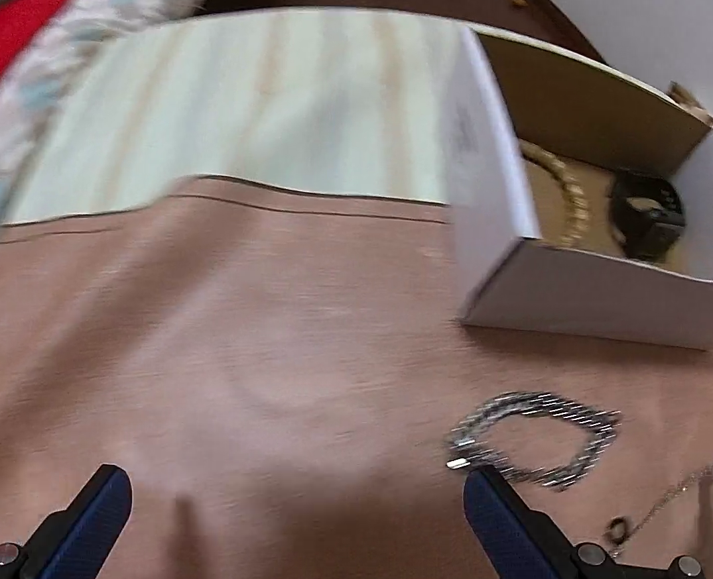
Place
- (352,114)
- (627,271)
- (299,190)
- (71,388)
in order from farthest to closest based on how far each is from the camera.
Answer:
(352,114) > (299,190) > (71,388) > (627,271)

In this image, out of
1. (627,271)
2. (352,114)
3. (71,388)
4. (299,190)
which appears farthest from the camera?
(352,114)

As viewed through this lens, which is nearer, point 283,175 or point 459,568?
point 459,568

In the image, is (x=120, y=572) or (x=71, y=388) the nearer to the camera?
(x=120, y=572)

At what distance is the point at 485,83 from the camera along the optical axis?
0.135 m

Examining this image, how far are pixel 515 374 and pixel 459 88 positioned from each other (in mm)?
125

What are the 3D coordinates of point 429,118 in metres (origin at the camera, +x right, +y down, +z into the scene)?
(0.045, -0.100, 0.220)

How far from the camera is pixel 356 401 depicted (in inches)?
6.01

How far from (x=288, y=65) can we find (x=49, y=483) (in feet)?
0.900

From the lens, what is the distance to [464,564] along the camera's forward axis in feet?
0.422

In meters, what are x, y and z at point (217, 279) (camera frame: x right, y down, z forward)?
(-0.059, -0.005, 0.166)

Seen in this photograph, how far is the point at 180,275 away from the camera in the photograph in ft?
0.537

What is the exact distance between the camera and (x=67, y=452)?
0.425 feet

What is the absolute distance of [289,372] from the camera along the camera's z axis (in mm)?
155

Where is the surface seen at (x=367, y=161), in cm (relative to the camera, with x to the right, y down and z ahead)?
(0.7, -6.6, 20.2)

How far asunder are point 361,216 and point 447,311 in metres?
0.059

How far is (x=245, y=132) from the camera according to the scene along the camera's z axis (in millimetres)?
205

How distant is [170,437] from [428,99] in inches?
9.01

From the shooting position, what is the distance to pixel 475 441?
0.491 ft

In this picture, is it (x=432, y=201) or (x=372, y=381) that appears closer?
(x=372, y=381)

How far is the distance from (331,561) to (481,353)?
103mm

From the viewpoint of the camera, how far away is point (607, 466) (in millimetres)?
148

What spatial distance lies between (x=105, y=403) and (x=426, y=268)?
0.150 meters
